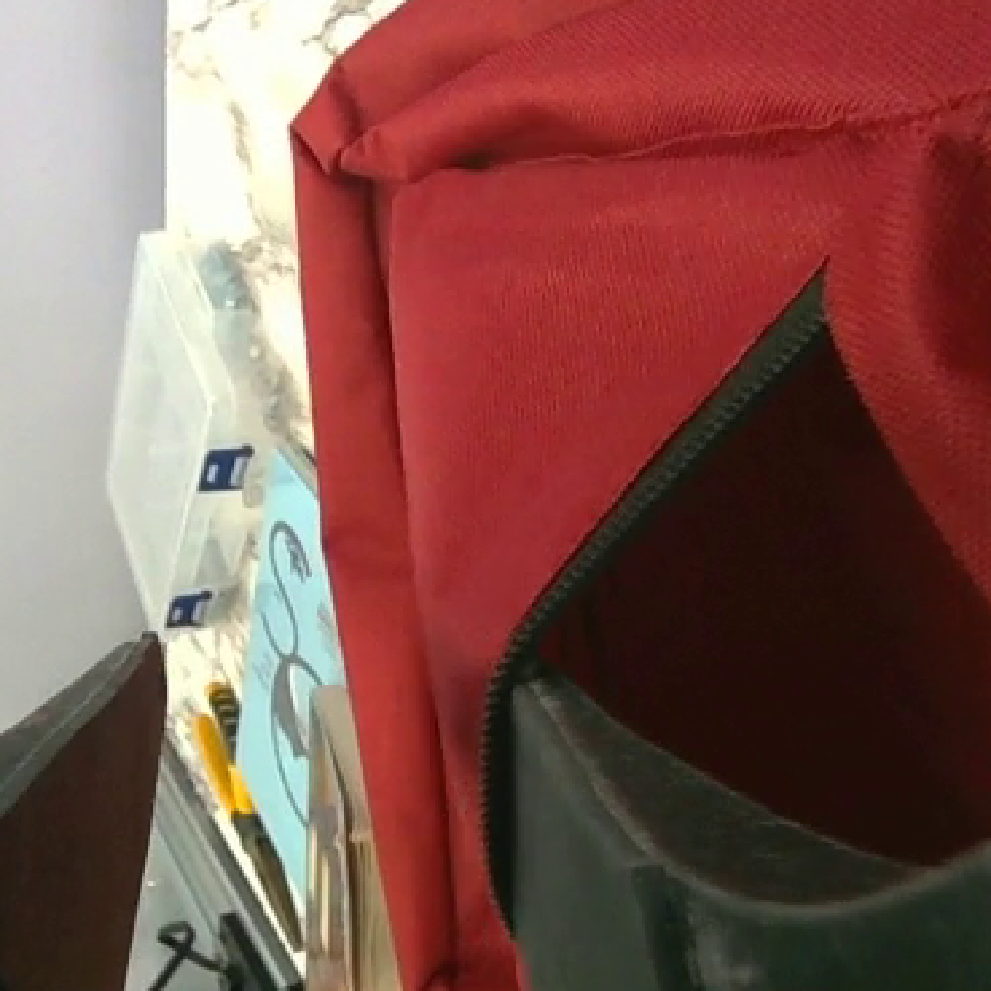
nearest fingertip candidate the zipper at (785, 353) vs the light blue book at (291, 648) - the zipper
